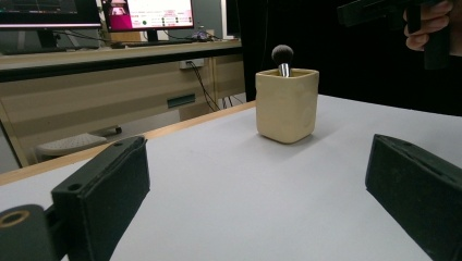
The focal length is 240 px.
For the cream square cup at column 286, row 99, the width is 4in.
